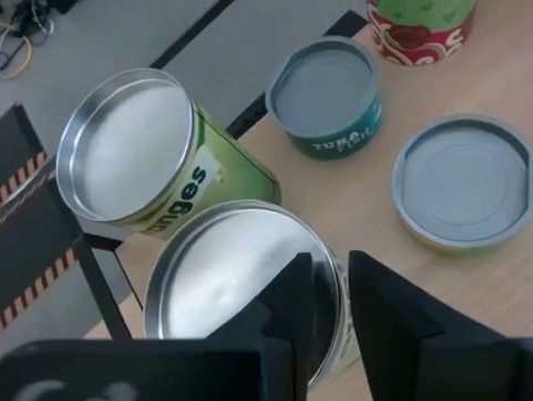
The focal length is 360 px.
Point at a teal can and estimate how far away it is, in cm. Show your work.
Position in the image: (322, 102)
Edges: (294, 52), (368, 142)
Size in the image = sqrt((368 - 294)^2 + (142 - 52)^2) = 117 px
Actual size: about 6.9 cm
Distance = focal length * actual size / size in the image = 360 * 6.9 / 117 = 21.2 cm
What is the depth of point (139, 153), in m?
0.151
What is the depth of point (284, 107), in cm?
21.3
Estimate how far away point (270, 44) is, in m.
1.392
